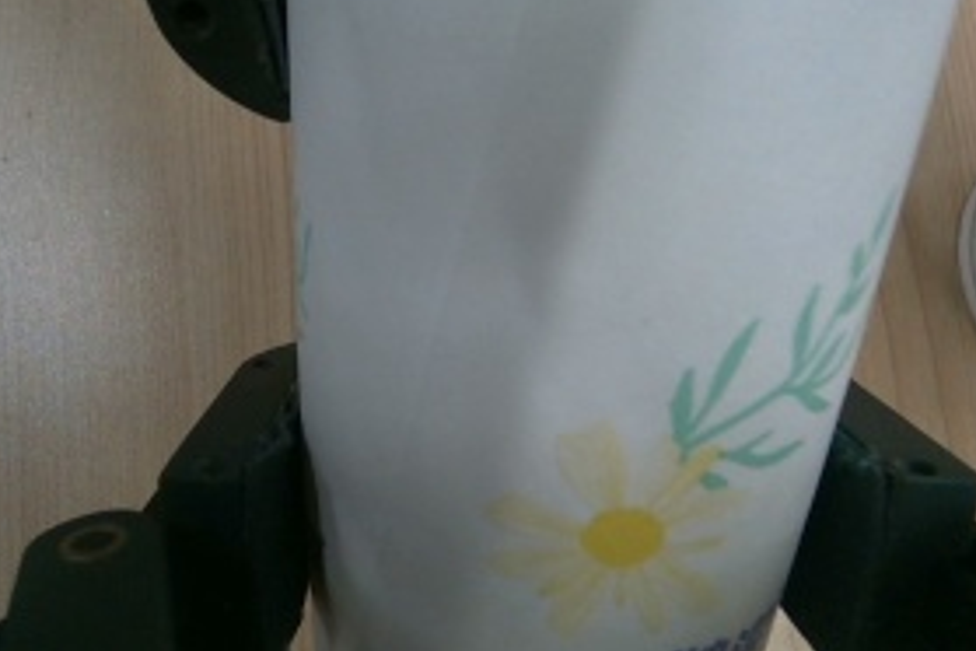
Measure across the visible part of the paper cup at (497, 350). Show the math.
True size ≈ 4.3 cm
Edges: (302, 350), (855, 350)
Size in the image = 855 − 302 = 553 px
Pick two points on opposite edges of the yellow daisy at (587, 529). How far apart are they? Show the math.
True size ≈ 1.6 cm
Edges: (490, 509), (699, 553)
Size in the image = √((699 − 490)² + (553 − 509)²) = 214 px
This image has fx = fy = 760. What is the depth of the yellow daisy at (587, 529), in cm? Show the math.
Distance = focal length × true size ÷ size in the image = 760 × 1.6 ÷ 214 = 5.7 cm
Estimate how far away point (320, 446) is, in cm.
6.5
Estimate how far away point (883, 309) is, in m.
0.180
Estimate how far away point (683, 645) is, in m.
0.059
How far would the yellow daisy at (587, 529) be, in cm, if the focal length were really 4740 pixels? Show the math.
Distance = focal length × true size ÷ size in the image = 4740 × 1.6 ÷ 214 = 35.4 cm
